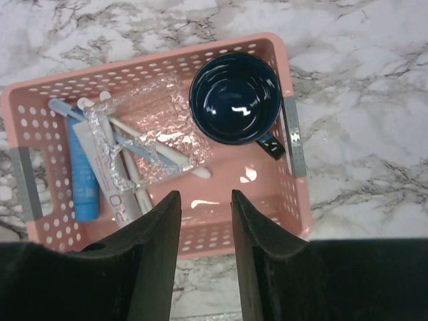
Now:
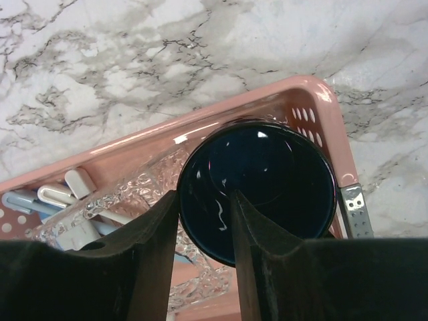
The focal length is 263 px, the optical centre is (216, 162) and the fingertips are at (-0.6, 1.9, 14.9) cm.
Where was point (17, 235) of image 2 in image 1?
[51, 132]
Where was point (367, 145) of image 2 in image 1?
[307, 106]
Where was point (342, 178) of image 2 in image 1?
[285, 93]
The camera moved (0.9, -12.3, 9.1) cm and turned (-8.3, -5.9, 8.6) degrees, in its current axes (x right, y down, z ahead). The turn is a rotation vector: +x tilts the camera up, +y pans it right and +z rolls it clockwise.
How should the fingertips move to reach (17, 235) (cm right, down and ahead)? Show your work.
Match in image 1: (51, 132)
Lens distortion: small
With the camera's turn undone = (51, 132) rotated by (8.3, 5.9, -8.6) degrees = (78, 118)
Parallax in y = 118 - 235 = -117 px
Pixels from centre = 118 - 162 = -44 px
Depth = (focal length * move down - pixels from centre * move ahead) / parallax = (263 * (-12.3) - (-44) * 9.1) / (-117) = (-3234.9 - (-400.4)) / (-117) = -2834.5 / (-117) = 24.2 cm
Right of the camera ~ -18.6 cm
Down from the camera ~ 6.8 cm
From the fingertips = (right, down, depth) - fingertips = (-18.6, 6.8, 24.2) - (-0.6, 1.9, 14.9) = (-18.0, 4.9, 9.3) cm
Would the fingertips close on that exact spot? no
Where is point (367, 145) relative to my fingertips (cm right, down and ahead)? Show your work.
Match in image 1: (307, 106)
Lens distortion: small
With the camera's turn undone = (307, 106) rotated by (8.3, 5.9, -8.6) degrees = (330, 45)
Parallax in y = 45 - 145 = -100 px
Pixels from centre = 45 - 162 = -117 px
Depth = (focal length * move down - pixels from centre * move ahead) / parallax = (263 * (-12.3) - (-117) * 9.1) / (-100) = (-3234.9 - (-1064.7)) / (-100) = -2170.2 / (-100) = 21.7 cm
Right of the camera = (x - centre x) * depth / focal length = (367 - 216) * 21.7 / 263 = 12.5 cm
Down from the camera = (y - centre y) * depth / focal length = (145 - 162) * 21.7 / 263 = -1.4 cm
From the fingertips = (right, down, depth) - fingertips = (12.5, -1.4, 21.7) - (-0.6, 1.9, 14.9) = (13.1, -3.3, 6.8) cm
Would the fingertips close on that exact spot? no
